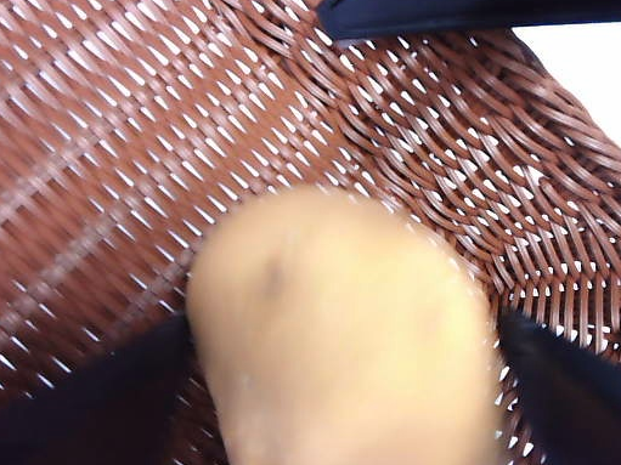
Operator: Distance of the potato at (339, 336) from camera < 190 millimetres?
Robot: yes
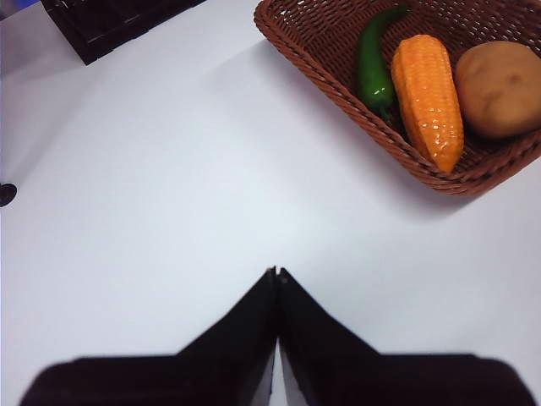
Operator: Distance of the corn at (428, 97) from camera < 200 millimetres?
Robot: no
